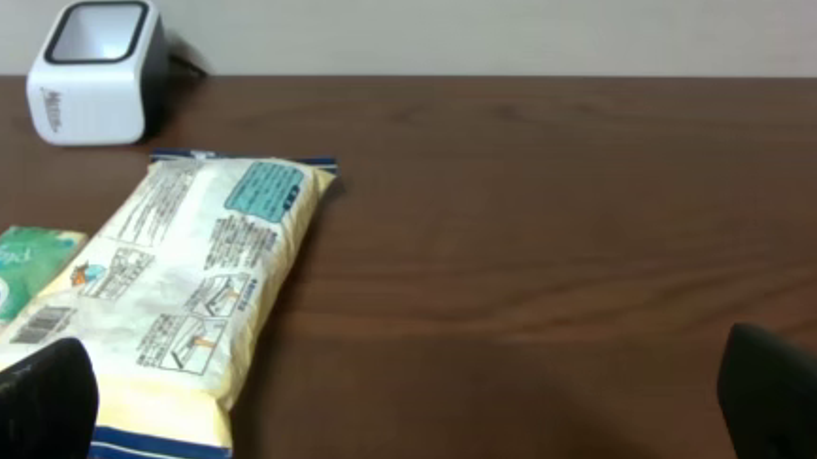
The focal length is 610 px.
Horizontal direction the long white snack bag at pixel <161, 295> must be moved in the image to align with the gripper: right.
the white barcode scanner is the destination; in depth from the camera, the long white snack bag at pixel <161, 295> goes farther
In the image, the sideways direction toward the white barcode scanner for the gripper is left.
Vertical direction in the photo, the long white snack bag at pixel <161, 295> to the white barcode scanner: up.
